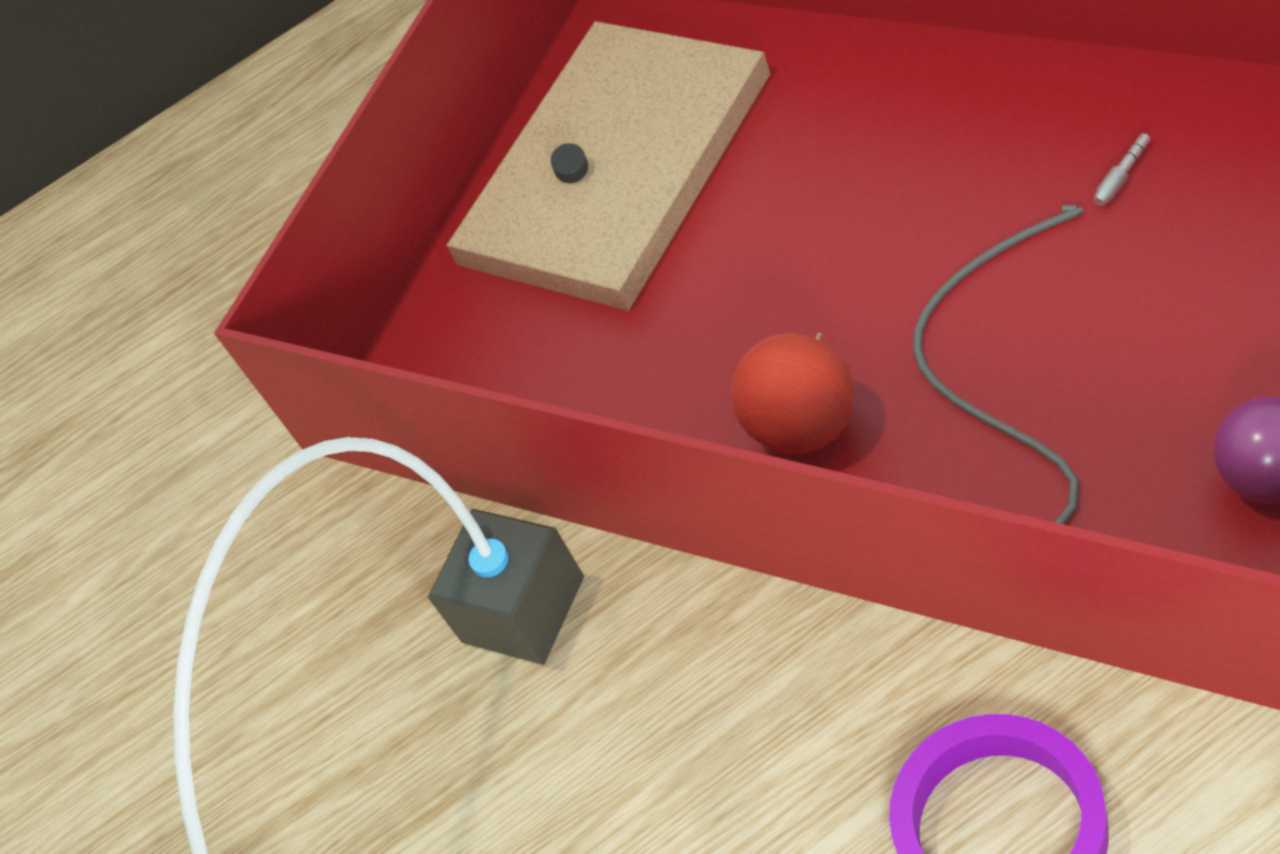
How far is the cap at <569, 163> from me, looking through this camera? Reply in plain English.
Seen from the camera, the cap at <569, 163> lies at a depth of 111.1 cm.

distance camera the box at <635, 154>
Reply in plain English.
The camera is separated from the box at <635, 154> by 111.9 cm.

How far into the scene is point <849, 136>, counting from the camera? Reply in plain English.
Point <849, 136> sits 110.8 cm from the camera.

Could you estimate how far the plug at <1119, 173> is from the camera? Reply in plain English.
Looking through the camera, the plug at <1119, 173> is about 102.4 cm away.

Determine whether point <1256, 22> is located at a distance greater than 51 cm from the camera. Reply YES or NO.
YES

